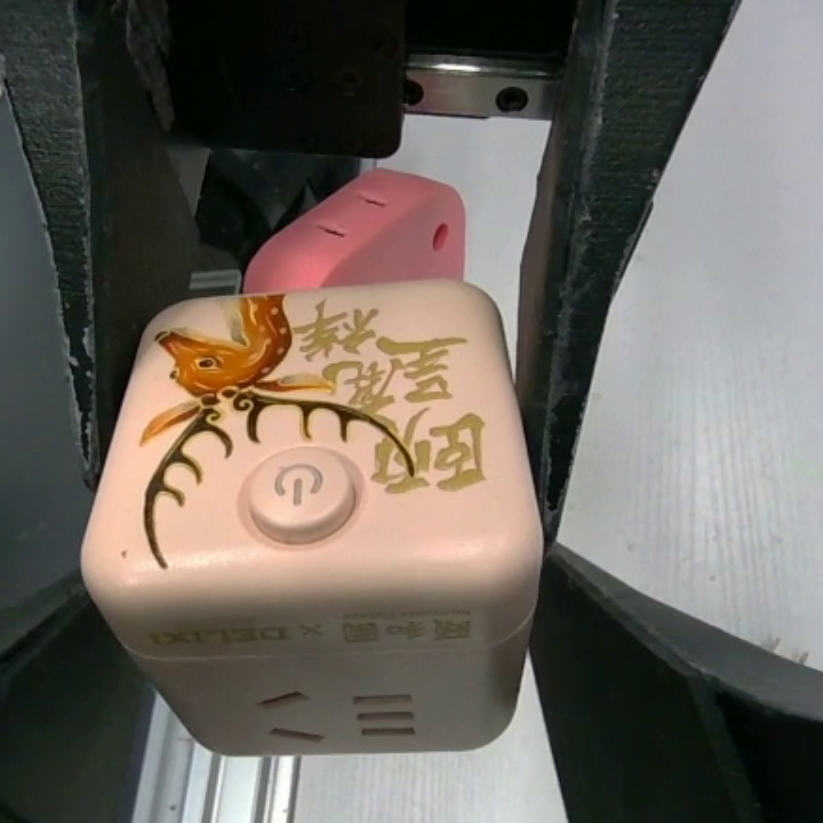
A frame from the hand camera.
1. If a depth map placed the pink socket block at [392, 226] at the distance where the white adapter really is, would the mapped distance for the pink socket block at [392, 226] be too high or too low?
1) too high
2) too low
2
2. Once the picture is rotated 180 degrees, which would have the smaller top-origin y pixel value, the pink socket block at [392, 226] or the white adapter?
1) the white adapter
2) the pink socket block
1
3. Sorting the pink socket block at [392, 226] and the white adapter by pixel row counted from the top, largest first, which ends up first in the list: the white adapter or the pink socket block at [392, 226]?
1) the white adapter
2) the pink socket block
1
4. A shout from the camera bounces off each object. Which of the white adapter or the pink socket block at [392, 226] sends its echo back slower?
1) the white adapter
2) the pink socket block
2
